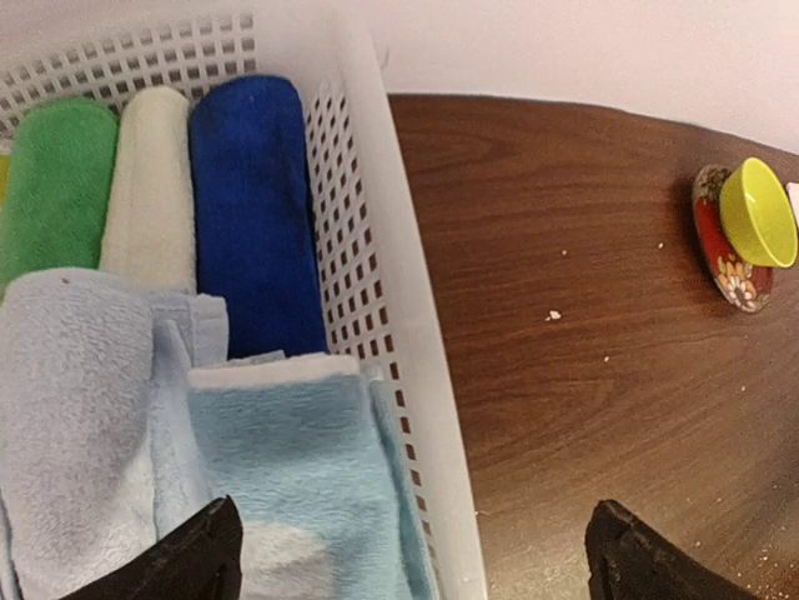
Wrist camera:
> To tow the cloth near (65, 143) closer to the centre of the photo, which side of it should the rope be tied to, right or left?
Right
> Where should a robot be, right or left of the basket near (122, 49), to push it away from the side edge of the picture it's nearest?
Left
